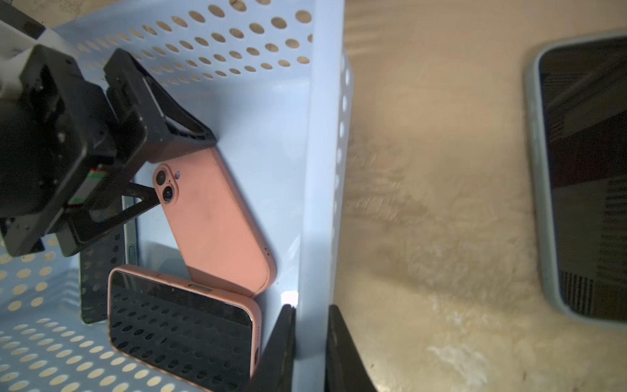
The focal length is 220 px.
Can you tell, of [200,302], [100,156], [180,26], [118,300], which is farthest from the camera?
[118,300]

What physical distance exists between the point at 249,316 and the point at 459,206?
16.3 cm

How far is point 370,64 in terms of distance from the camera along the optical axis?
0.18m

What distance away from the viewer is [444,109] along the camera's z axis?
160 mm

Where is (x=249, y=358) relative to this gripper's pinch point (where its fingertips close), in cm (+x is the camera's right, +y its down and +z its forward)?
(-4.3, 5.8, 6.1)

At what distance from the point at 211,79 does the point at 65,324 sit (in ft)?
0.88

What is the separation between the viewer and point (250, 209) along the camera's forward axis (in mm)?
182

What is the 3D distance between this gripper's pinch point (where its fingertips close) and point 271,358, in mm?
32

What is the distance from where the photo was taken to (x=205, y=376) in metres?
0.16

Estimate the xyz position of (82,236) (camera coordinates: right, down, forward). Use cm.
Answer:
(-15.4, 2.6, 14.9)

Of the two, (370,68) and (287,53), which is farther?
(370,68)

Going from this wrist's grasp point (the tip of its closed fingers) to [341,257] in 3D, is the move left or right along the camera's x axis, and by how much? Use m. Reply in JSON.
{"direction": "right", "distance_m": 0.024}

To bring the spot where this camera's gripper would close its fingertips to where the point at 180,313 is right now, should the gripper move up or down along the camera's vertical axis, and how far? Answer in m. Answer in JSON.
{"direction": "down", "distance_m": 0.038}

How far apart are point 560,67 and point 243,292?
0.829 ft

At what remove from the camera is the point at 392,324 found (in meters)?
0.15

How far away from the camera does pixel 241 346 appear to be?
0.519 ft

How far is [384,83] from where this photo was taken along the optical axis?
176mm

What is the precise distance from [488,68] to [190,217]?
250 mm

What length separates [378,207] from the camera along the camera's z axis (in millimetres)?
165

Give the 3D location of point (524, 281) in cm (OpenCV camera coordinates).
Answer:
(13.0, 4.9, 13.3)

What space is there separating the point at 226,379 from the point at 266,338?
37mm

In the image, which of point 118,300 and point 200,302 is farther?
point 118,300

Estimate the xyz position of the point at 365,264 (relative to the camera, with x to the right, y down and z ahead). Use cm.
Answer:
(4.1, 4.8, 16.2)

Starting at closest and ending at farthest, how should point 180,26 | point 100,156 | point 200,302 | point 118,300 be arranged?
point 100,156 < point 180,26 < point 200,302 < point 118,300

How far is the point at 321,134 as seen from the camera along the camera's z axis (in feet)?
0.28

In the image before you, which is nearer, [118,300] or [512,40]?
[512,40]

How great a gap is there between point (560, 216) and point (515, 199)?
0.069 feet
